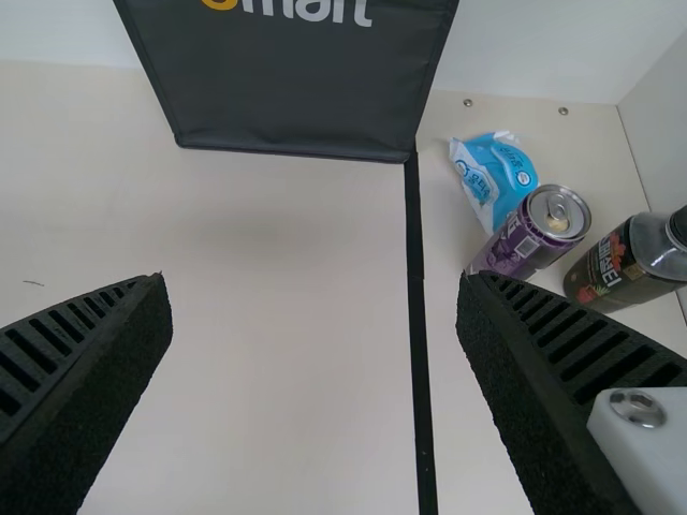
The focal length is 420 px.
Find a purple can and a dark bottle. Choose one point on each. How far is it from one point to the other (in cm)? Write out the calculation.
Purple can: at (534, 231), depth: about 34.0 cm
Dark bottle: at (634, 262), depth: about 37.0 cm
Offset in the image plane: about 10.7 cm
Depth offset = 37.0 - 34.0 = 3.0 cm
Total distance = sqrt(offset in the image plane^2 + depth offset^2) = sqrt(10.7^2 + 3.0^2) = 11.1 cm
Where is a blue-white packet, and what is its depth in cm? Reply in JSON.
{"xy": [496, 175], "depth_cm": 47.2}
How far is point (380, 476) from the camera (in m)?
0.39
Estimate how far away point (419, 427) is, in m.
0.41
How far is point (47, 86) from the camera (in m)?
0.55
